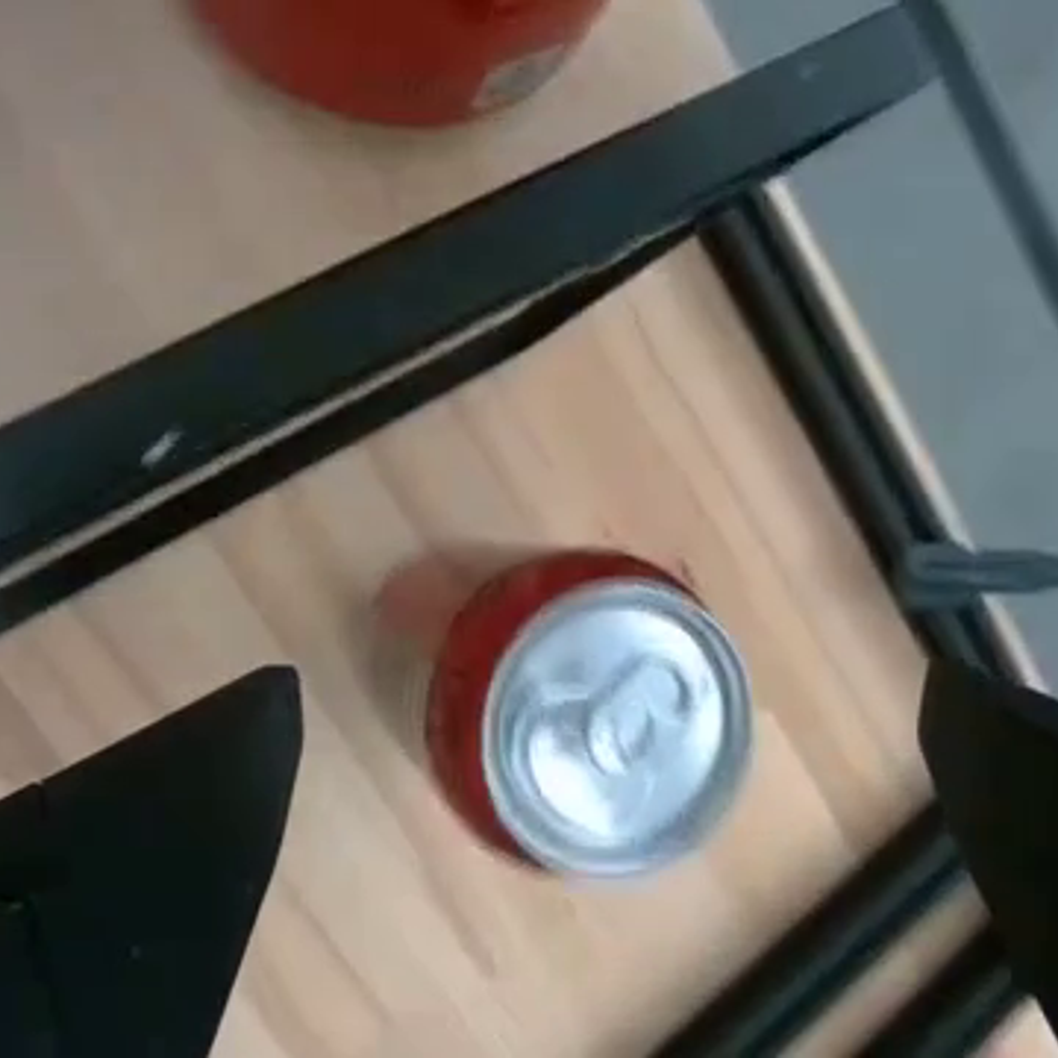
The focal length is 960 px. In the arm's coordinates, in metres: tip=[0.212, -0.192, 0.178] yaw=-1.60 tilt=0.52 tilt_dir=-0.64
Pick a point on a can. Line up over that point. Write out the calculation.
Can: at (589, 686)
Spot straight below the gripper: (473, 658)
Gap right in the picture ≈ 0.020 m
Gap up in the picture ≈ -0.004 m
Picture right, in the arm's axes = (cos(yaw), sin(yaw)) = (cos(-1.60), sin(-1.60)) = (-0.029, -1.000)
Picture up, in the arm's axes = (-sin(yaw), cos(yaw)) = (1.000, -0.029)
Move = gap right · picture right + gap up · picture up = 0.020 · (-0.029, -1.000) + (-0.004) · (1.000, -0.029) = (-0.005, -0.020) m
Target = tip + move = (0.212, -0.192) + (-0.005, -0.020) = (0.207, -0.212) m
Distance to move = √((-0.005)² + (-0.020)²) = 0.021 m
Lined up before the move (within 0.02 m)? 0.021 ≥ 0.02, so no
